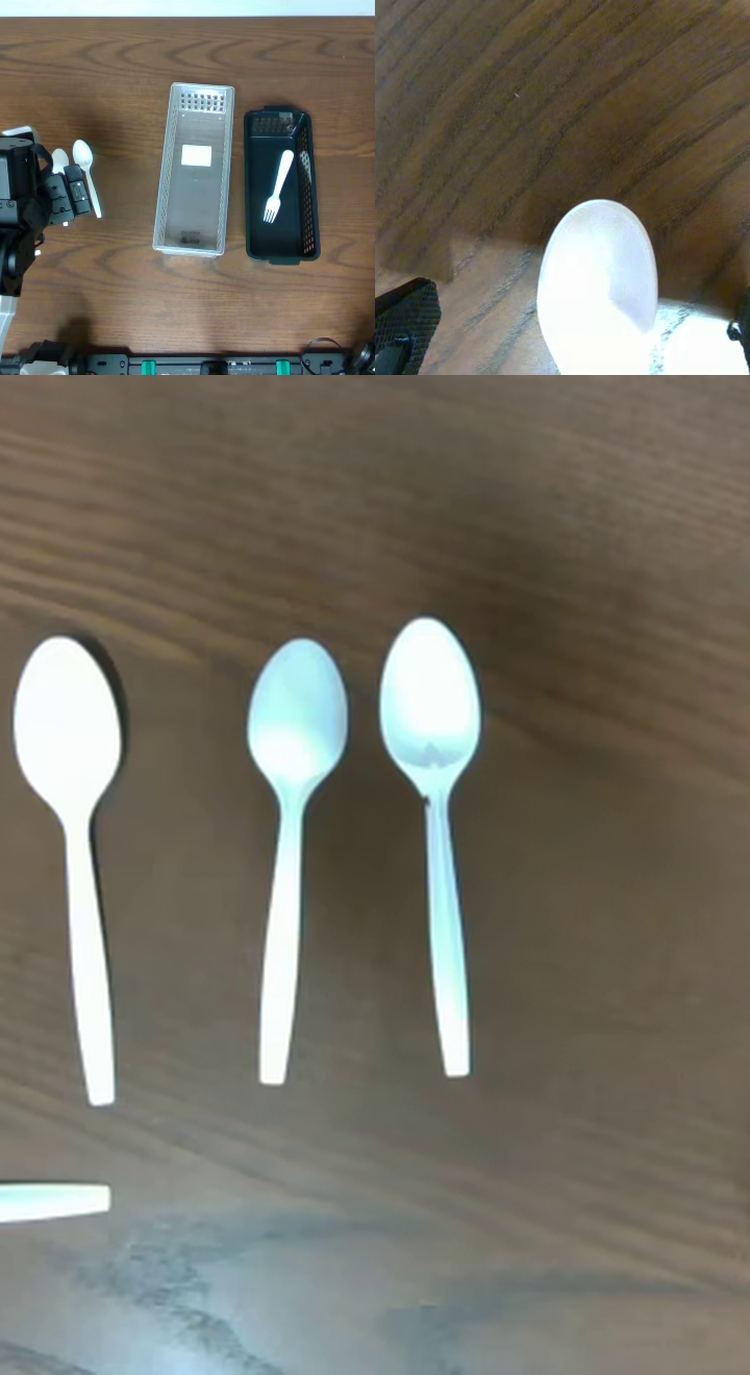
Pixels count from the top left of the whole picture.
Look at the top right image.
Q1. Tell me how far the end effector's fingertips are from the white spoon at 599,276.
A1. 1 centimetre from the fingertips.

